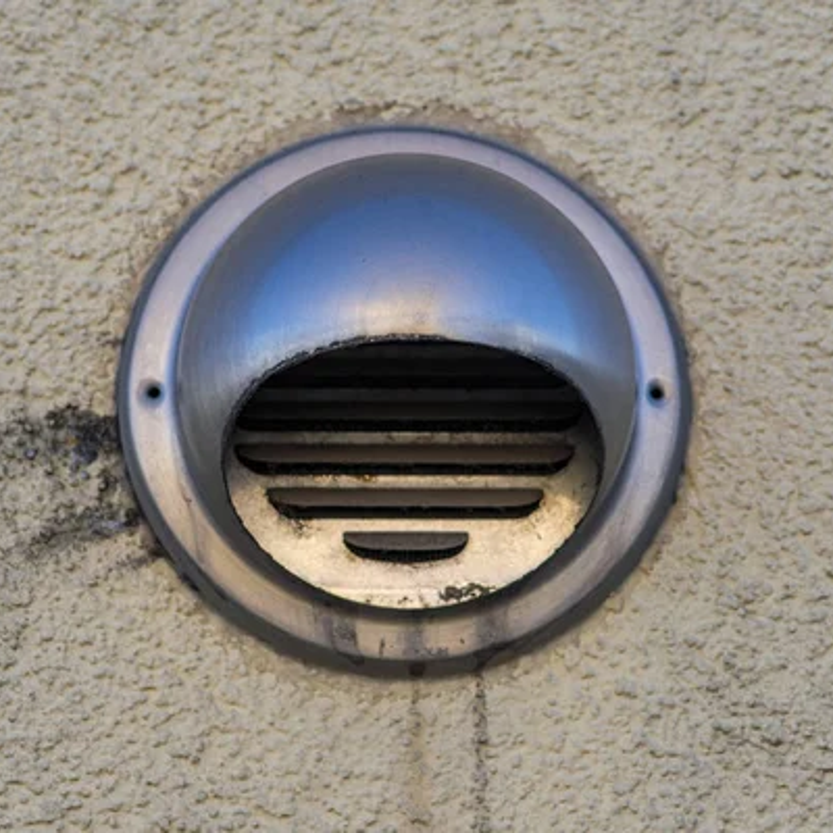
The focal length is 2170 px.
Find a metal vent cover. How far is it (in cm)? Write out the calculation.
Position in the image: (402, 398)
Endpoints: (119, 373), (686, 423)
Size in the image = √((686 − 119)² + (423 − 373)²) = 569 px
Physical size ≈ 16.6 cm
Depth = focal length × physical size / size in the image = 2170 × 16.6 / 569 = 63.3 cm
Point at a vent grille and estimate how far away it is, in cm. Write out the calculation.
Position in the image: (413, 467)
Endpoints: (230, 480), (592, 459)
Size in the image = √((592 − 230)² + (480 − 459)²) = 363 px
Physical size ≈ 10.6 cm
Depth = focal length × physical size / size in the image = 2170 × 10.6 / 363 = 63.4 cm
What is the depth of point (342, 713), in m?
0.65
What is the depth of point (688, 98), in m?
0.67
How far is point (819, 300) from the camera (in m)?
0.67
